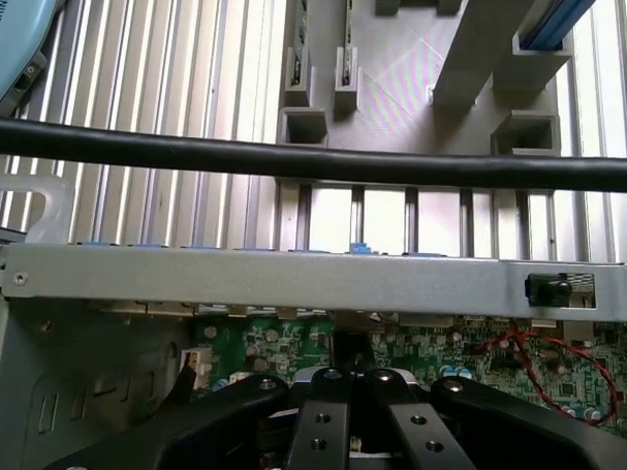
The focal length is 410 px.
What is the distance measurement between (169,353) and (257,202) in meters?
0.12

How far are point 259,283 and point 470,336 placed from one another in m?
0.19

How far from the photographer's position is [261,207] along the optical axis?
303 mm

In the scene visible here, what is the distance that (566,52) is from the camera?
0.26 metres

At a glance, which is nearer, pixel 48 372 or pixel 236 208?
pixel 48 372

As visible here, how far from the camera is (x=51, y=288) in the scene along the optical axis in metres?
0.12

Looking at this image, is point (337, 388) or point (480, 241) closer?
point (337, 388)

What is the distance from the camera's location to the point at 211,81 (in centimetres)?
32.4

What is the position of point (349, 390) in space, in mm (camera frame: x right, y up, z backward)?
(9, -41, -105)

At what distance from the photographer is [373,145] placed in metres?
0.30

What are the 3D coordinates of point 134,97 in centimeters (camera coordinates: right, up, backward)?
(-14.3, 11.0, -32.5)

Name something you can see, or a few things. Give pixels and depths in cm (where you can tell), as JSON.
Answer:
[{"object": "black cable", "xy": [318, 164]}, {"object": "metal case wall", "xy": [299, 279], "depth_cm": 12.0}]

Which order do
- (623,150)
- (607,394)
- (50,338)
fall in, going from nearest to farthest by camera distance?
(50,338) → (607,394) → (623,150)

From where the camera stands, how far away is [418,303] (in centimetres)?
11.7

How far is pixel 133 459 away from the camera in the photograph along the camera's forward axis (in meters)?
0.07

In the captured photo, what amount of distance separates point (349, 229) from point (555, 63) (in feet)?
0.58

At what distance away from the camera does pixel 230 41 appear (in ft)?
1.08

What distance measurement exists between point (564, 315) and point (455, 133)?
21.1 cm
